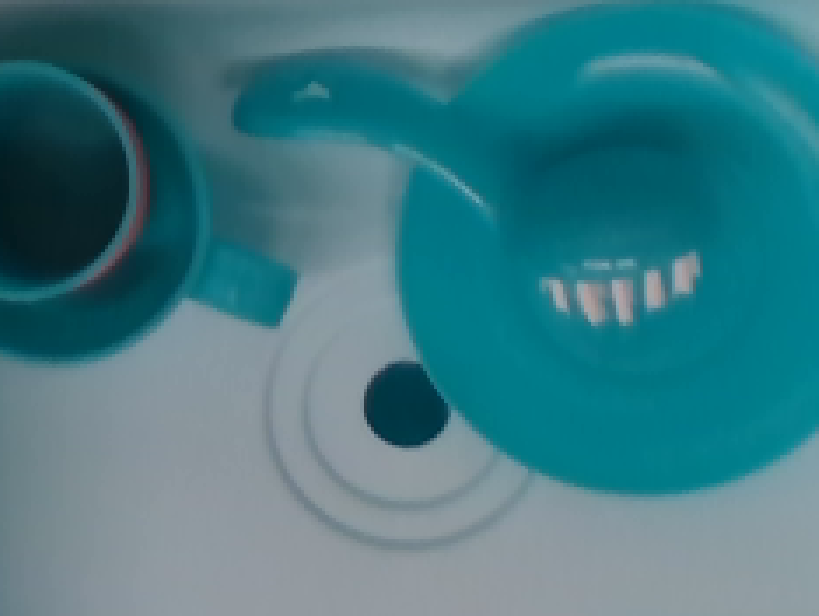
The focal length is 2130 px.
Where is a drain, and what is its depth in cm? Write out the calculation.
Location: (372, 442)
Endpoints: (293, 480), (432, 385)
Apparent size = sqrt((432 - 293)^2 + (480 - 385)^2) = 168 px
Real size ≈ 3.5 cm
Depth = focal length * real size / apparent size = 2130 * 3.5 / 168 = 44.4 cm
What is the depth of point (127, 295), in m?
0.403
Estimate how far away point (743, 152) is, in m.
0.424
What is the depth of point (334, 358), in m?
0.444
